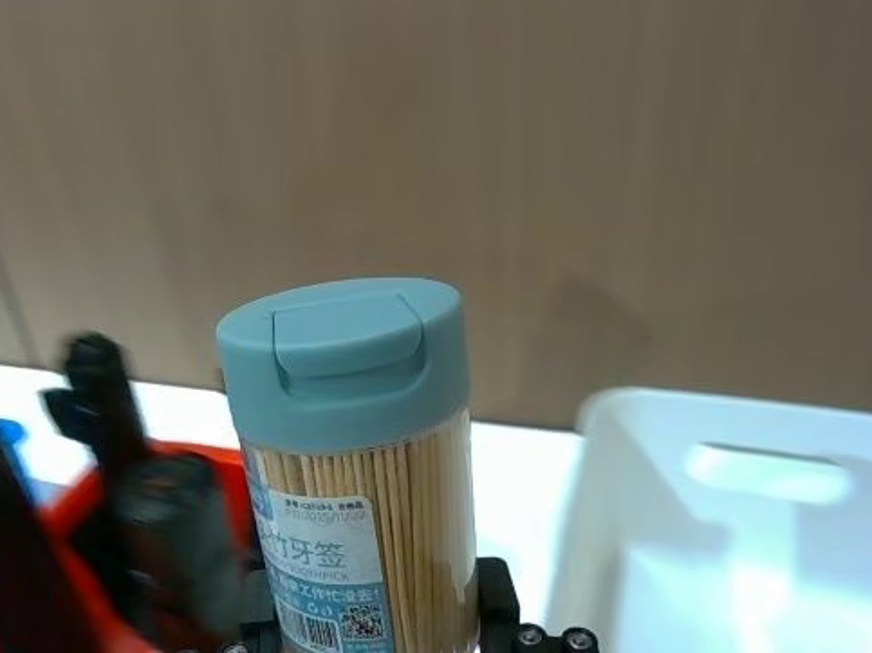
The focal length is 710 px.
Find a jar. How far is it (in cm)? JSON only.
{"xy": [356, 496], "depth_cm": 12.5}
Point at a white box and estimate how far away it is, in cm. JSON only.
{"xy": [764, 549], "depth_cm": 41.3}
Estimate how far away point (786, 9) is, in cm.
38.0
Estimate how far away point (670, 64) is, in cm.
41.1
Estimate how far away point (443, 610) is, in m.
0.139
